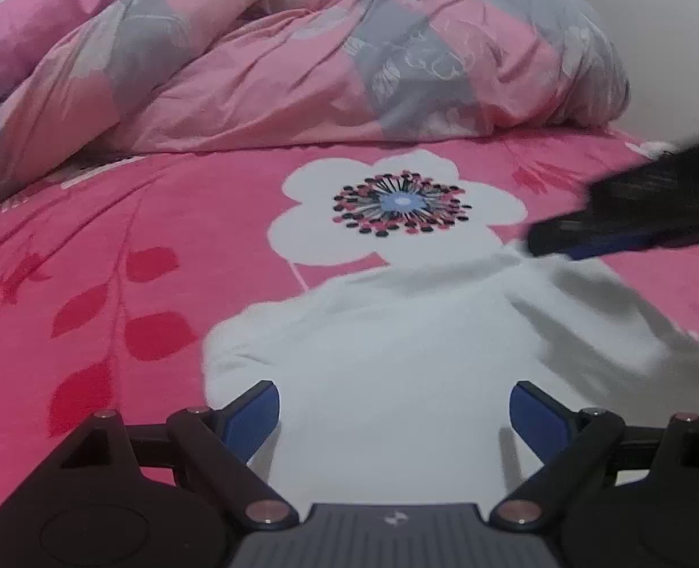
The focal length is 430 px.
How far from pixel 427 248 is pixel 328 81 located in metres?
0.279

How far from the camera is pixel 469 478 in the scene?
145mm

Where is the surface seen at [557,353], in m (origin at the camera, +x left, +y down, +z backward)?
(-0.105, 0.036, -0.196)

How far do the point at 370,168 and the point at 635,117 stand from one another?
4.173 ft

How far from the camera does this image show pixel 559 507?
57 millimetres

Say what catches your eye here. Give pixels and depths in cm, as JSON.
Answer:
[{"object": "bed", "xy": [105, 252], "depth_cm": 32.5}]

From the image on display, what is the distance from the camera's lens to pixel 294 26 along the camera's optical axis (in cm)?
56.3

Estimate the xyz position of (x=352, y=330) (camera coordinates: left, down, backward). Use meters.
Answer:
(-0.001, 0.023, -0.213)

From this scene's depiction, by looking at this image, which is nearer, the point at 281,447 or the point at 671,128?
the point at 281,447

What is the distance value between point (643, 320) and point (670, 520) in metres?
0.200

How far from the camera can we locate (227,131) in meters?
0.485

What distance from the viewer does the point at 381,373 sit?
0.191 m

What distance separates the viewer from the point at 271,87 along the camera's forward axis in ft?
1.586

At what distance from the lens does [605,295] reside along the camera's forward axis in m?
0.223

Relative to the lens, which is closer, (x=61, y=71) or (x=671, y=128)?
(x=61, y=71)

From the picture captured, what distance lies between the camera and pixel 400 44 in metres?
0.497

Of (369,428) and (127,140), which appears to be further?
(127,140)

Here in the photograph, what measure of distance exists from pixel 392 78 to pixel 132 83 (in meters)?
0.338
